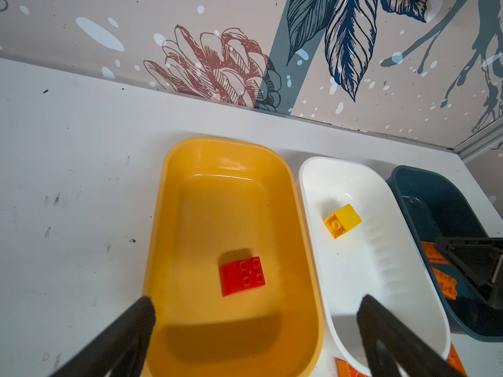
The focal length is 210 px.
1. What's the real length of the red brick, longest dimension?
[a] 5cm
[b] 9cm
[a] 5cm
